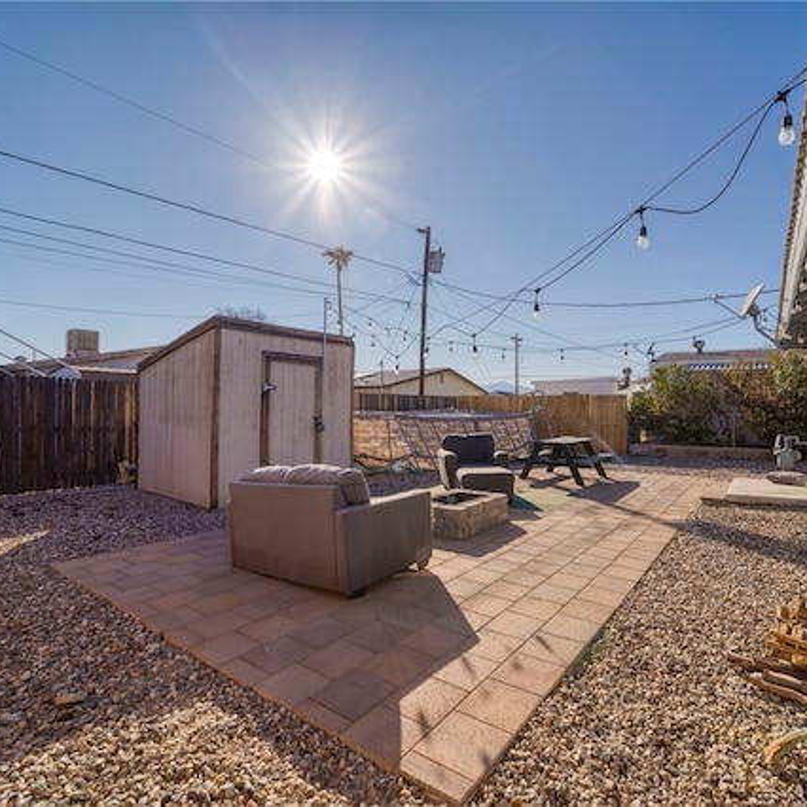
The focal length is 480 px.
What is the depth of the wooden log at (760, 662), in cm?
231.2
